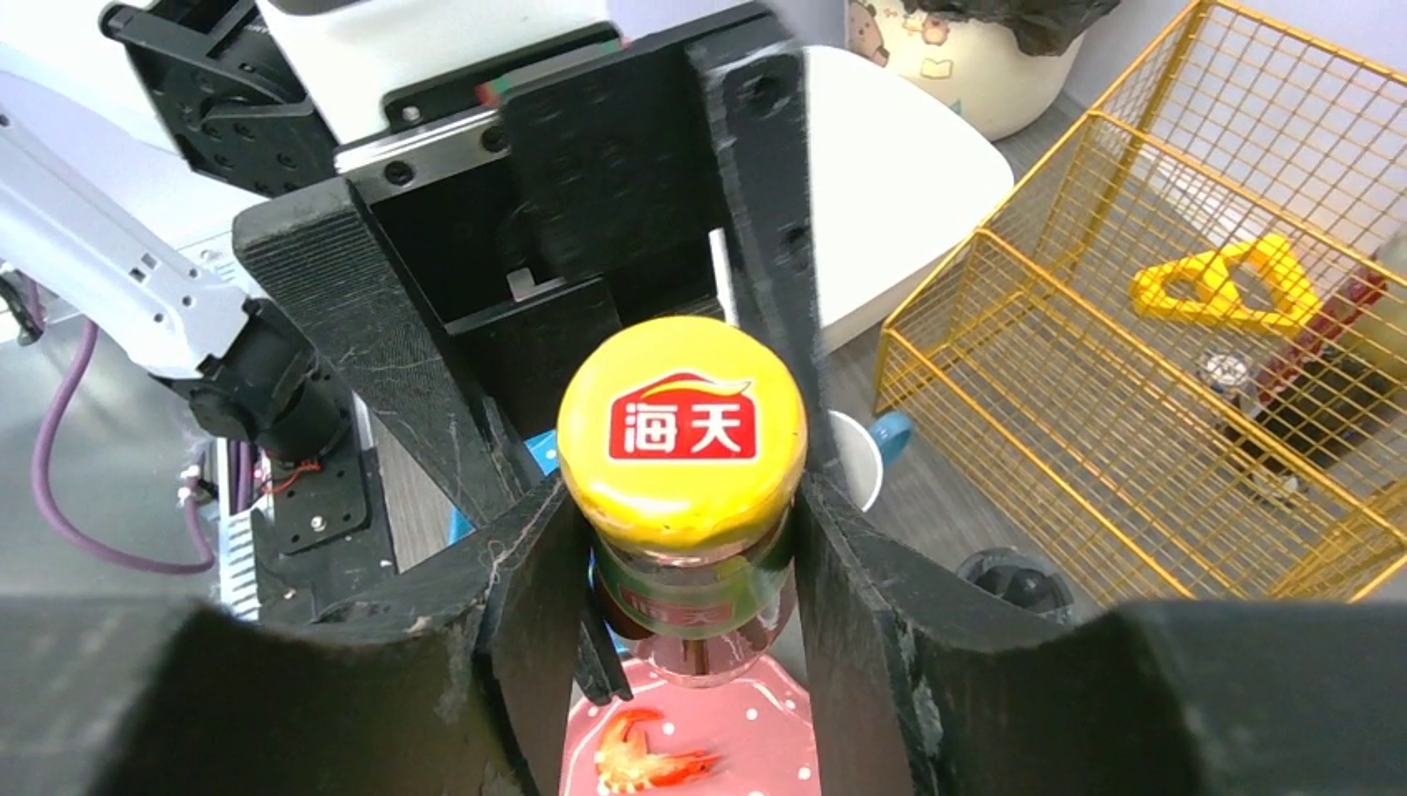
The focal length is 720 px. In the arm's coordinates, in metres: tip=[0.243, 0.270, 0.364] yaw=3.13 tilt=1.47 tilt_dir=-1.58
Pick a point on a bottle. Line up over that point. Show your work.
Bottle: at (681, 418)
Where the gripper would land: (753, 741)
Offset right in the picture ≈ 0.004 m
Offset up in the picture ≈ -0.019 m (as if seen from straight overhead; perspective puts the point's pixel above the landing spot)
Picture right, in the arm's axes = (cos(yaw), sin(yaw)) = (cos(3.13), sin(3.13)) = (-1.000, 0.012)
Picture up, in the arm's axes = (-sin(yaw), cos(yaw)) = (-0.012, -1.000)
Move = offset right × picture right + offset up × picture up = 0.004 × (-1.000, 0.012) + (-0.019) × (-0.012, -1.000) = (-0.004, 0.019) m
Goal = tip + move = (0.243, 0.270) + (-0.004, 0.019) = (0.239, 0.289) m
Distance to move = √((-0.004)² + 0.019²) = 0.019 m
Lined up before moving (within 0.02 m)? 0.019 < 0.02, so yes
